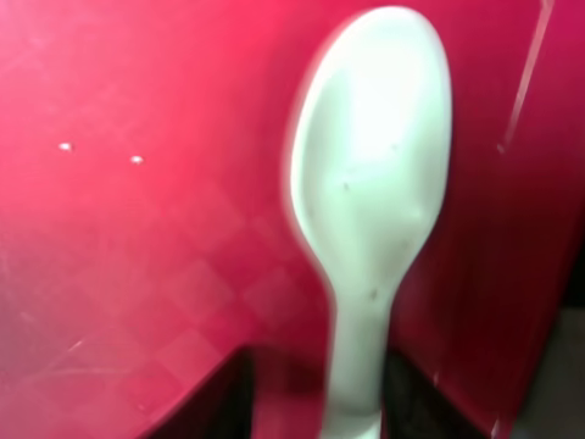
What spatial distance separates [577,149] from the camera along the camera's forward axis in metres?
0.08

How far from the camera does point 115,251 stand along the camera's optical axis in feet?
0.28

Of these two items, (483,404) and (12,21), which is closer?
(12,21)

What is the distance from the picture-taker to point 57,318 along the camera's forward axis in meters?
0.09

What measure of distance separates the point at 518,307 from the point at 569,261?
0.01 m

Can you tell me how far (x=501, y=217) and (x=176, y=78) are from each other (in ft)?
0.25

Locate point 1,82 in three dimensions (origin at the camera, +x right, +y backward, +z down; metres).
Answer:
(-0.054, -0.076, -0.026)

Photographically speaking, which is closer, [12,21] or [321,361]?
[12,21]

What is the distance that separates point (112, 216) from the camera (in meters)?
0.09

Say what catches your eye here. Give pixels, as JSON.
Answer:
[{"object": "white spoon", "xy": [371, 183]}]

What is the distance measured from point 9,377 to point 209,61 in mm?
82

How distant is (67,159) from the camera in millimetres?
81

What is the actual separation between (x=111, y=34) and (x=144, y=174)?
27mm

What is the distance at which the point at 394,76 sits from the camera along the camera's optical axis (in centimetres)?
7.5

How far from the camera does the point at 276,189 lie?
0.271 ft

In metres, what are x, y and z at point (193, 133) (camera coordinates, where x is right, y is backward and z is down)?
(-0.020, -0.081, -0.017)

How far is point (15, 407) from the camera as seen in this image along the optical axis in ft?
0.31
